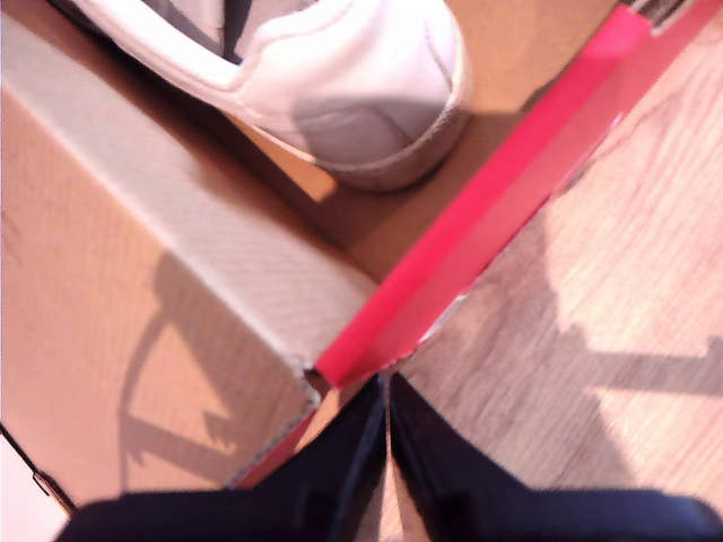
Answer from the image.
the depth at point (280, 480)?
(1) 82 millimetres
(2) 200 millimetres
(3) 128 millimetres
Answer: 1
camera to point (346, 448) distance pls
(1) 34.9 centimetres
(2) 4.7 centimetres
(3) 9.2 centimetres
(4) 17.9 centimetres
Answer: 3
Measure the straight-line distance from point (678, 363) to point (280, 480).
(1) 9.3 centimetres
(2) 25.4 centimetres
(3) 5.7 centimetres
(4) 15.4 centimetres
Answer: 4
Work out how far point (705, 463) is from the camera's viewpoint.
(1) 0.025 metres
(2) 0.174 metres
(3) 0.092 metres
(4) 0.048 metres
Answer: 2
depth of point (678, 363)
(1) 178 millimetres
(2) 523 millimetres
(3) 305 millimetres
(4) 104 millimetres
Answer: 1
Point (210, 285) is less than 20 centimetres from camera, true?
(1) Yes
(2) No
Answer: 1
